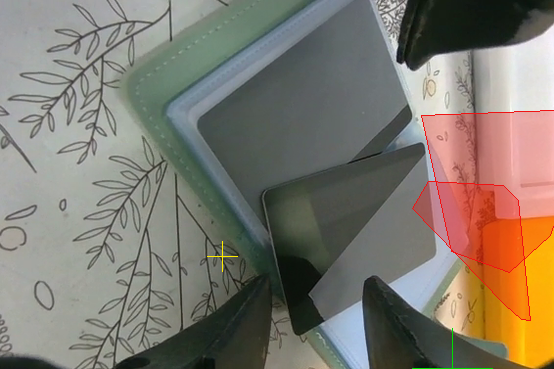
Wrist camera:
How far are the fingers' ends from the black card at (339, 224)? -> The black card at (339, 224) is 0.026m away.
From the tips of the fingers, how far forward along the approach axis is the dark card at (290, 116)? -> 0.040m in the pointing direction.
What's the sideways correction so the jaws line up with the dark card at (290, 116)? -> From here, 0.008m left.
